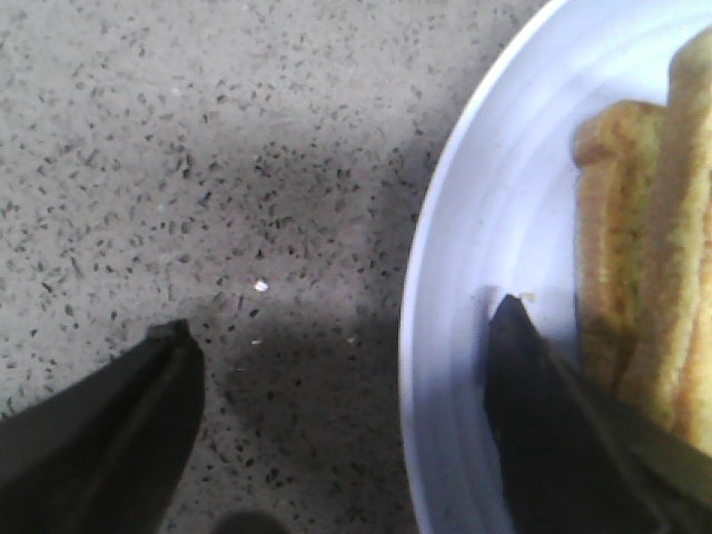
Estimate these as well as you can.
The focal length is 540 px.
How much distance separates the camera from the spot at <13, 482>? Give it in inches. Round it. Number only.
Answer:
2
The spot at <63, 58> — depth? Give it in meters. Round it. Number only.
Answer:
0.14
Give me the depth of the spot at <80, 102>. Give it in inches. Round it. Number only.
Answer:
6
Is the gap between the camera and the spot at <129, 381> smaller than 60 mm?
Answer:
No.
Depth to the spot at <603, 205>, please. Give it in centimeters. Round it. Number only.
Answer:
13
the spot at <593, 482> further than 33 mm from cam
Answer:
Yes.
